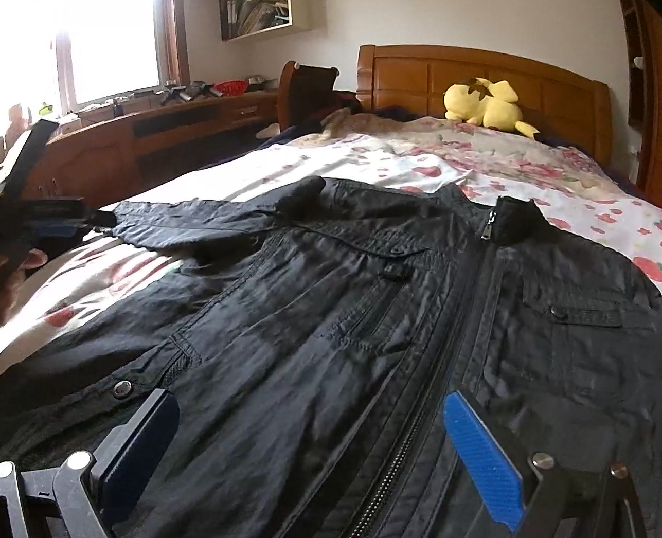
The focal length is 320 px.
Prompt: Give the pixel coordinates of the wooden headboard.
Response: (x=483, y=68)

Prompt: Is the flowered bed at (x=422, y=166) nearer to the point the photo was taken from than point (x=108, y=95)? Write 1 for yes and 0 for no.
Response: 1

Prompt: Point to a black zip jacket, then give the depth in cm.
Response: (x=370, y=341), 20.5cm

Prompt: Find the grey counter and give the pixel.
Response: Not in the image

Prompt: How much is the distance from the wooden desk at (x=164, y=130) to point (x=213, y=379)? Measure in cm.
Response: 128.5cm

